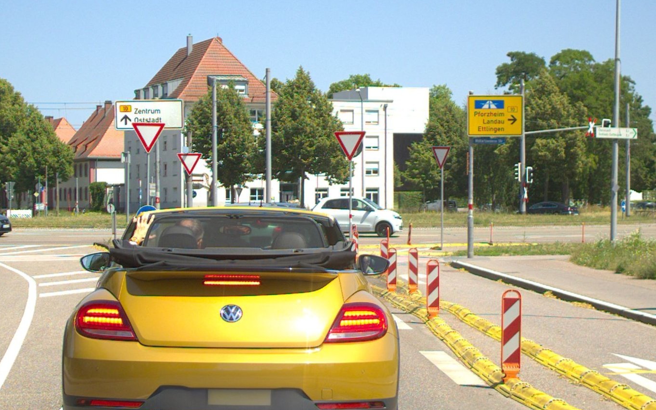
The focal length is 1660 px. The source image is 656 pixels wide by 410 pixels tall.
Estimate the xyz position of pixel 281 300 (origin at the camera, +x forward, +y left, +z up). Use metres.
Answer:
(8.31, 0.24, -0.47)

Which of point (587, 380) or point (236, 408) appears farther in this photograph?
point (587, 380)

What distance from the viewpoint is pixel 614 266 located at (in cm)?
3421

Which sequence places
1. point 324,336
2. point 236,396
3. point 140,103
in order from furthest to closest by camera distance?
point 140,103 → point 324,336 → point 236,396

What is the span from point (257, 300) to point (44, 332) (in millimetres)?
10671

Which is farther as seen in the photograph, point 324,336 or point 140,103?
point 140,103

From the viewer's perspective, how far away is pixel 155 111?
44.4m

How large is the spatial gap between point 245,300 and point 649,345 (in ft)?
33.2

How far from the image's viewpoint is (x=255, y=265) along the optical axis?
854cm

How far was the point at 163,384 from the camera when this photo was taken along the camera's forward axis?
26.3 feet

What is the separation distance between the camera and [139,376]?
26.2 feet

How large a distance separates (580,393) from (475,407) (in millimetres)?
1288

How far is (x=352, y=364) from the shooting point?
8.13m

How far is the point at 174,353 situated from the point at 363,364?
3.06ft

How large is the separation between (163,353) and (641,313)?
1469cm

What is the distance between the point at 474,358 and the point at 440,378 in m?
1.71

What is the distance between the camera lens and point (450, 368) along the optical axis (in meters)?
14.8

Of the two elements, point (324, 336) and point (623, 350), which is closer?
point (324, 336)

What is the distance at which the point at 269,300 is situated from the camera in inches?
327

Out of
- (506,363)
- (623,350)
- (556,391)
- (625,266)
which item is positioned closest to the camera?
(556,391)

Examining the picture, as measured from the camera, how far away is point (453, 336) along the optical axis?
18142mm

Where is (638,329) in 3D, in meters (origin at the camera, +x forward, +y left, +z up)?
(19.99, -3.73, -1.48)

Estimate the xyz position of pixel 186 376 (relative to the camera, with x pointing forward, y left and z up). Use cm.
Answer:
(801, 68, -82)
